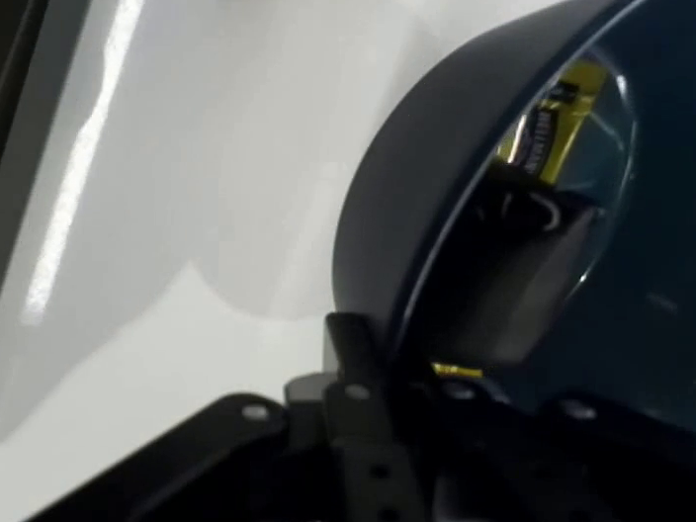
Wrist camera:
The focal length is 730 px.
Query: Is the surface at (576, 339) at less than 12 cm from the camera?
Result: no
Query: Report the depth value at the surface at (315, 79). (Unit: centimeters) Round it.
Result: The depth is 42 cm.
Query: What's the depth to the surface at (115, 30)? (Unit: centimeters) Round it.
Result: About 32 cm from the camera.
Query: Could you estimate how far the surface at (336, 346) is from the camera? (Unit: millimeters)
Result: It's roughly 152 mm from the lens.
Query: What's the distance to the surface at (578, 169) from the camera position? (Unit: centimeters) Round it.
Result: 23 cm from the camera.
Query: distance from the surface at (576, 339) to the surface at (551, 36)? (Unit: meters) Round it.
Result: 0.13 m
